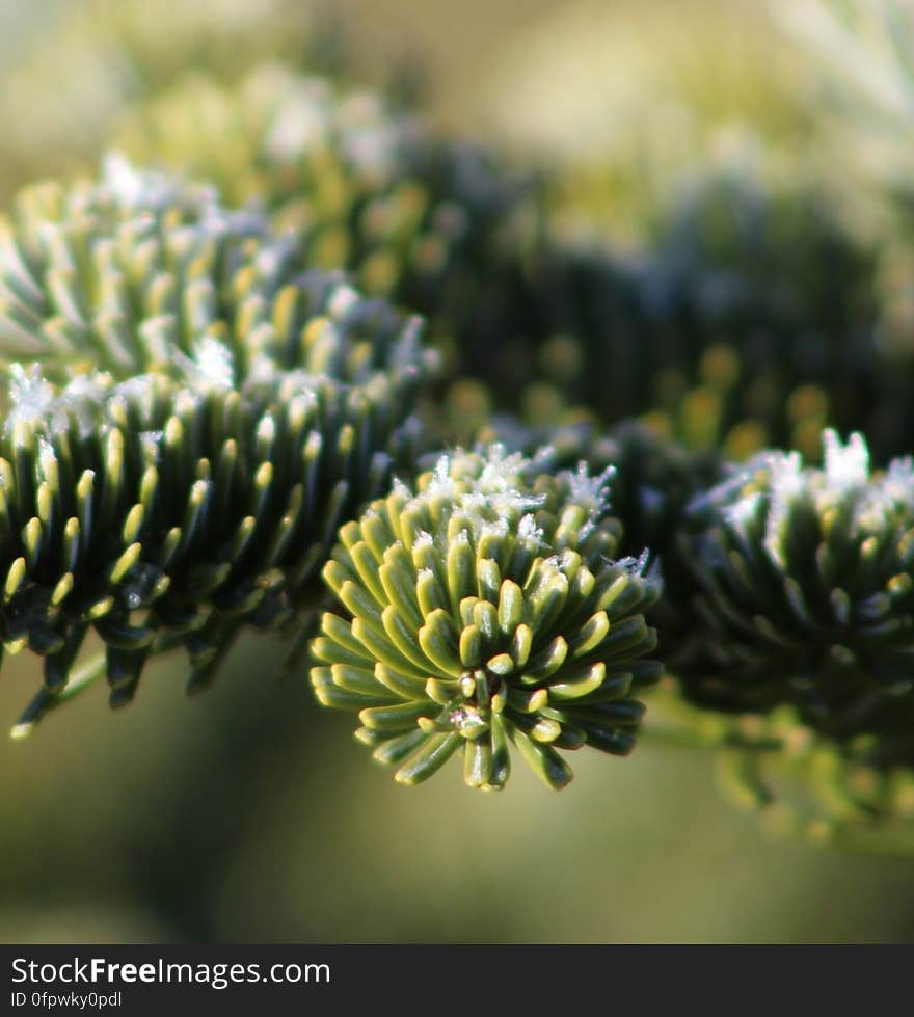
width of the fir needle cluster @ (x=486, y=623) in scene (inches) = 1.2
viewer distance to the fir needle cluster @ (x=486, y=623) (inches) = 5.7
